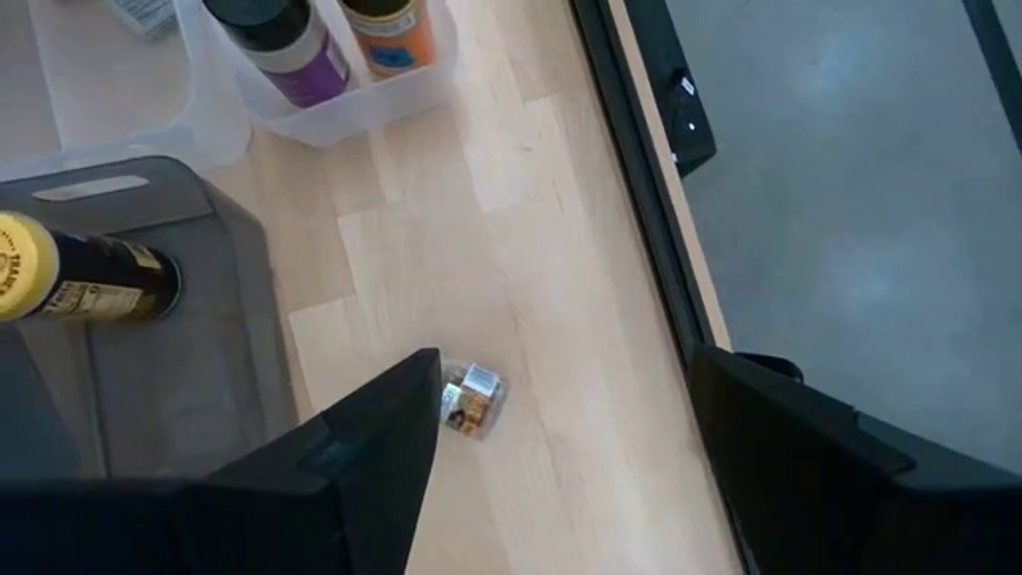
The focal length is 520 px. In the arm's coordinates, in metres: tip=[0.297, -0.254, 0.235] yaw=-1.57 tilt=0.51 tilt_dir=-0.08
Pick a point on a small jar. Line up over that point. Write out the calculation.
Small jar: at (471, 400)
Spot straight below the gripper: (506, 369)
Offset right in the image ~ -0.022 m
Offset up in the image ~ -0.017 m
Image right, in the arm's axes = (cos(yaw), sin(yaw)) = (cos(-1.57), sin(-1.57)) = (0.001, -1.000)
Image up, in the arm's axes = (-sin(yaw), cos(yaw)) = (1.000, 0.001)
Move = offset right * image right + offset up * image up = -0.022 * (0.001, -1.000) + (-0.017) * (1.000, 0.001) = (-0.017, 0.022) m
Goal = tip + move = (0.297, -0.254) + (-0.017, 0.022) = (0.280, -0.232) m
Length of the move = sqrt((-0.017)**2 + 0.022**2) = 0.028 m
Lined up already (within 0.02 m)? 0.028 >= 0.02, so no
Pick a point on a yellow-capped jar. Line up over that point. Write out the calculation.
Yellow-capped jar: at (80, 278)
Spot straight below the gripper: (506, 369)
Offset right in the image ~ -0.216 m
Offset up in the image ~ 0.043 m
Image right, in the arm's axes = (cos(yaw), sin(yaw)) = (cos(-1.57), sin(-1.57)) = (0.001, -1.000)
Image up, in the arm's axes = (-sin(yaw), cos(yaw)) = (1.000, 0.001)
Move = offset right * image right + offset up * image up = -0.216 * (0.001, -1.000) + 0.043 * (1.000, 0.001) = (0.043, 0.216) m
Goal = tip + move = (0.297, -0.254) + (0.043, 0.216) = (0.340, -0.038) m
Length of the move = sqrt(0.043**2 + 0.216**2) = 0.220 m
Lined up already (within 0.02 m)? 0.220 >= 0.02, so no
